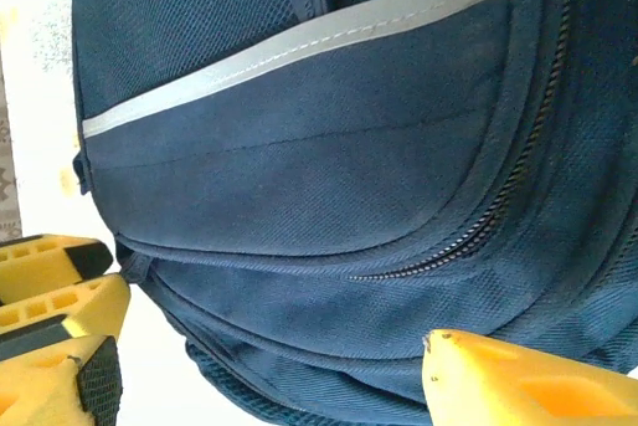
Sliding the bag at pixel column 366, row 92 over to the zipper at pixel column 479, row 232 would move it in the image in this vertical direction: down.
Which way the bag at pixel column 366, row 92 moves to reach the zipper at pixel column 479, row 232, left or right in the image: right.
